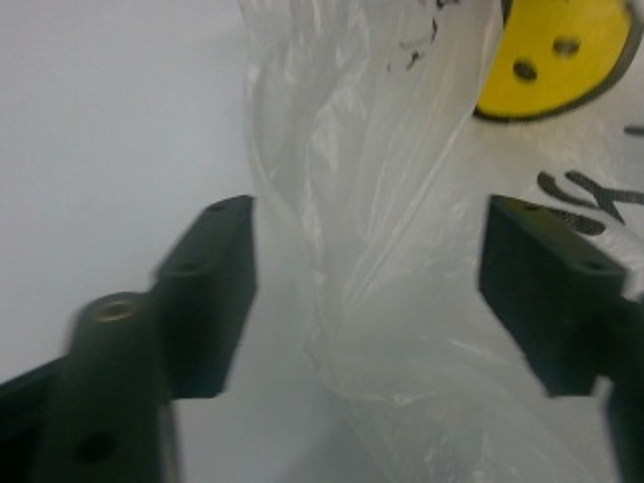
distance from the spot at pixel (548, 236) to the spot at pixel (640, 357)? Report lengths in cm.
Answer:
2.9 cm
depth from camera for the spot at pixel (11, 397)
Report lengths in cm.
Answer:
6.4 cm
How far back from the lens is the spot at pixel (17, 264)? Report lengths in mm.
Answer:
188 mm
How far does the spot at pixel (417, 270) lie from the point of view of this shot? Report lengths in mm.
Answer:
166 mm
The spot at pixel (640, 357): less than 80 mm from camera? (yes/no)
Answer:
Yes
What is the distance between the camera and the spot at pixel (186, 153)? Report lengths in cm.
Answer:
21.3 cm
